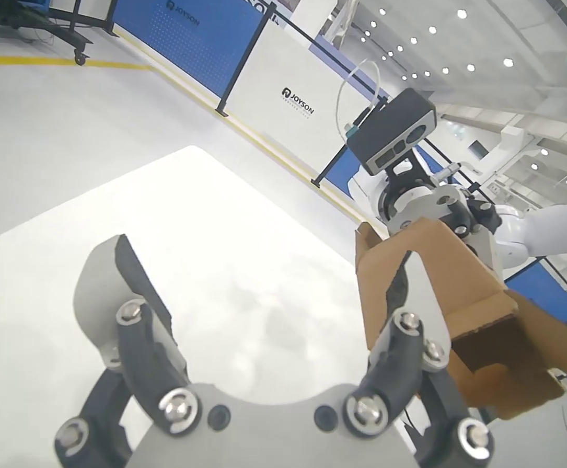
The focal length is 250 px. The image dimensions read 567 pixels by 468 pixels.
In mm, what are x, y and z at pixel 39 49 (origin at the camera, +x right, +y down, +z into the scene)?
(-1759, -1339, 1611)

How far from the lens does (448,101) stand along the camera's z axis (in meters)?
5.659

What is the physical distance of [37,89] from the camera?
1.327 meters

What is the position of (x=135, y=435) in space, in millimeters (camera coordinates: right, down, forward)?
(-125, 170, 192)

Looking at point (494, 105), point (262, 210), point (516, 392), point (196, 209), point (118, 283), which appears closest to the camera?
point (118, 283)

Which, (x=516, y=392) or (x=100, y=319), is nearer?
(x=100, y=319)

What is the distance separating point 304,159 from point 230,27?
1576mm

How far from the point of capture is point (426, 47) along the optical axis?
5.134m

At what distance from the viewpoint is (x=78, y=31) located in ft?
7.319

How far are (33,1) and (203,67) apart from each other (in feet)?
5.009

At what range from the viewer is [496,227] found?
0.653ft

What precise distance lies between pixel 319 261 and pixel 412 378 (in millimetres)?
562

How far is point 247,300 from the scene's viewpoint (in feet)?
1.257

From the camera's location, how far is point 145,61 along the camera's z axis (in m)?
2.713

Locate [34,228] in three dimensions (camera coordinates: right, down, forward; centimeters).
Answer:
(-27.4, -0.6, 25.3)

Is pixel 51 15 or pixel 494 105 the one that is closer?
pixel 51 15

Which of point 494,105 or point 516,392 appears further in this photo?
point 494,105

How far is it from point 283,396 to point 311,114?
2.978 metres

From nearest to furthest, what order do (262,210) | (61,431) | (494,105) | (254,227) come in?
(61,431) → (254,227) → (262,210) → (494,105)

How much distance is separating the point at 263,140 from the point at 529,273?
3835mm

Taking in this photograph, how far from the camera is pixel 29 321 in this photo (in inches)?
7.79

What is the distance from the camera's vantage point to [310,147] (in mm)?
3033

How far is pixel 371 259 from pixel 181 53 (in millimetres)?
3458
